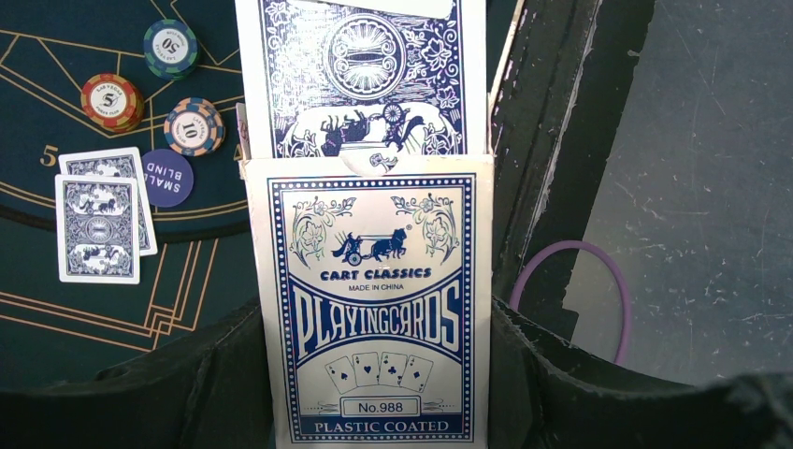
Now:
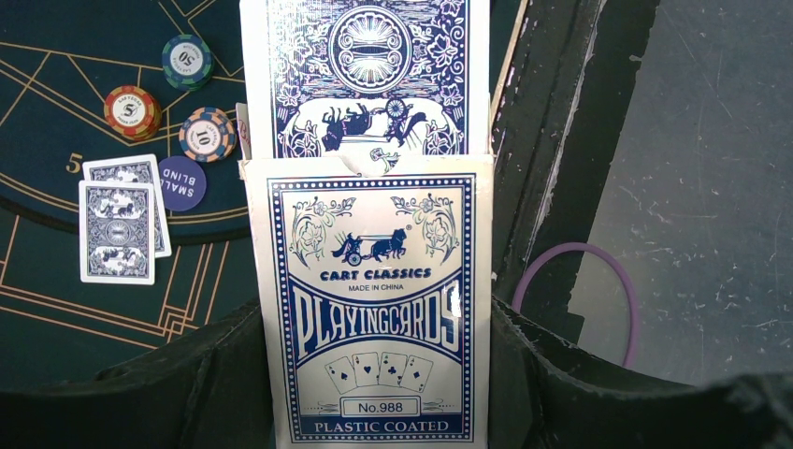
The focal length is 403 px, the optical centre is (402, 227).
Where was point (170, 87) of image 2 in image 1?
[153, 75]
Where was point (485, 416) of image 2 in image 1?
on the gripper
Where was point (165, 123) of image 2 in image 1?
[147, 114]
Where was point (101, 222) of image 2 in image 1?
[80, 218]
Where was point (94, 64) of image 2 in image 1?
[68, 49]
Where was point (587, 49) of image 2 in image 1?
[586, 43]
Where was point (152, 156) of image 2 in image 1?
[135, 149]
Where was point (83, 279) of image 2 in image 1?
[62, 278]
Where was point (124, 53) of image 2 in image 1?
[102, 38]
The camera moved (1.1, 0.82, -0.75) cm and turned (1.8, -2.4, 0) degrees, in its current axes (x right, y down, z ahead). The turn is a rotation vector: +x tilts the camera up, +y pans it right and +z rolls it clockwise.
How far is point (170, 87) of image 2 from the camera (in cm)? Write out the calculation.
Same point in image 1: (153, 75)
Lens distortion: small
Corrected for the turn = (153, 75) rotated by (-1.8, 2.4, 0) degrees = (178, 93)
Shift in x = 178 - 170 = 8 px, too small to triangulate
Depth by eye: about 34.1 cm
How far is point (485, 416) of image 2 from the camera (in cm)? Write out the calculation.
Same point in image 1: it moves with the camera, so can't triangulate
Depth by eye: about 3.2 cm
